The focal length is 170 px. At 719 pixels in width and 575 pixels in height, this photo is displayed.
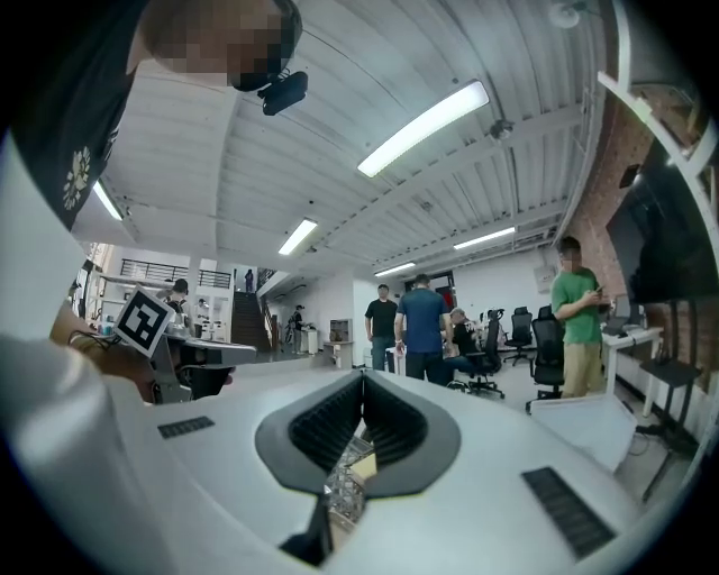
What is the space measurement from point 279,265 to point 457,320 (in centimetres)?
417.0

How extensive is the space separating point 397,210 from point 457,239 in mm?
1639

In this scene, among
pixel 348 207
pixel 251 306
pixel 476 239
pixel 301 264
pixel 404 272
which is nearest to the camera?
pixel 348 207

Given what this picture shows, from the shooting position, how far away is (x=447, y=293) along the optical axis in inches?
187.50

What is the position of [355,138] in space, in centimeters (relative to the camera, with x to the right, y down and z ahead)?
(-8.8, -149.7, 137.2)

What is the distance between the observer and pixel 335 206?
7.924 feet

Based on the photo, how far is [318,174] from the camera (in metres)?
1.79

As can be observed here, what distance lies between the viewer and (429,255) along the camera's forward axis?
4.46 m

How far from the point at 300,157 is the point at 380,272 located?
3.21 m

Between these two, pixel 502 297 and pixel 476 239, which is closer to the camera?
pixel 476 239

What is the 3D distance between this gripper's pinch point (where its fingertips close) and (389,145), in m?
1.59

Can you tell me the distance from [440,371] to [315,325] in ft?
14.85

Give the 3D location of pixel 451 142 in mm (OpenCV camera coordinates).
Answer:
(918, -1554, 1352)

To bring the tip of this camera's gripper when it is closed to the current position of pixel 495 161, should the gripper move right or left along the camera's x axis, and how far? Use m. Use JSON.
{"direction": "right", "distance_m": 1.632}

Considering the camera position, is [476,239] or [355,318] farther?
[355,318]

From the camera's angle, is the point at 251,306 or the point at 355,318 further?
the point at 251,306

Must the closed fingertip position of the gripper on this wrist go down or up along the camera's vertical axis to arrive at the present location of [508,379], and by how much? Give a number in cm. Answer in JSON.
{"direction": "down", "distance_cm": 140.0}

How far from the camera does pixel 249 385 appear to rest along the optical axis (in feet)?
8.42

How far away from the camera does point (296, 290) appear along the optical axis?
642.7cm

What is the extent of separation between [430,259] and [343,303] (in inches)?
105.70

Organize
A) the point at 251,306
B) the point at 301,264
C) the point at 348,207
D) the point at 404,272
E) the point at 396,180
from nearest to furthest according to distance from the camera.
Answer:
1. the point at 396,180
2. the point at 348,207
3. the point at 301,264
4. the point at 404,272
5. the point at 251,306

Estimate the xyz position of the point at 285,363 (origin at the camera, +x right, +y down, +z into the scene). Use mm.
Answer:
(-1909, 1825, 3729)

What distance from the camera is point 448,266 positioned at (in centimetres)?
456.9

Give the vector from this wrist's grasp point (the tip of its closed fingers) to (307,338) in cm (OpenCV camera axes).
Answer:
(-181.6, 155.2, 505.1)

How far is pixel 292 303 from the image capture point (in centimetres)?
643.9

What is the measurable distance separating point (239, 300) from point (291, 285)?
7.582 feet

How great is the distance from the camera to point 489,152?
120.1 centimetres
